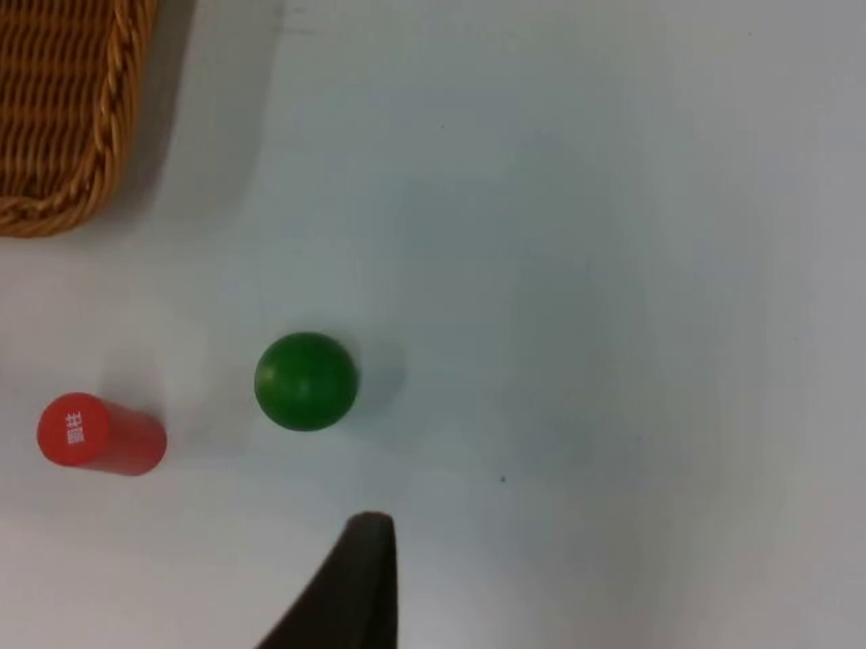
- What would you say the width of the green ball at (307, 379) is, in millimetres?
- 44 mm
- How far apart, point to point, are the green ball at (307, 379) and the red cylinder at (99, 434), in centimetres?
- 8.2 cm
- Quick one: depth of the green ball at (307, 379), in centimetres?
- 34.3 cm
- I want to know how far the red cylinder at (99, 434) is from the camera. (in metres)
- 0.319 m
